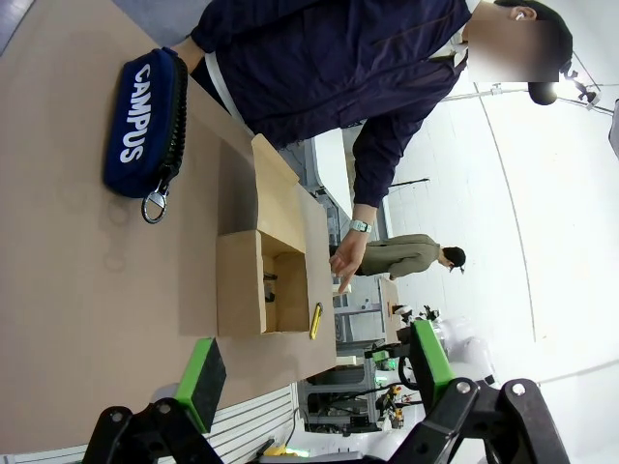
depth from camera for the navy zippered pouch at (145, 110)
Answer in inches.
15.7
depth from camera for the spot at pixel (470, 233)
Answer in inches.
162.3
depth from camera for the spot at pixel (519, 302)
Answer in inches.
145.0
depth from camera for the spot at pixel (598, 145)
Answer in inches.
138.6
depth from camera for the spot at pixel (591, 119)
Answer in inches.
141.8
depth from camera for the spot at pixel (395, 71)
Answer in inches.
28.0
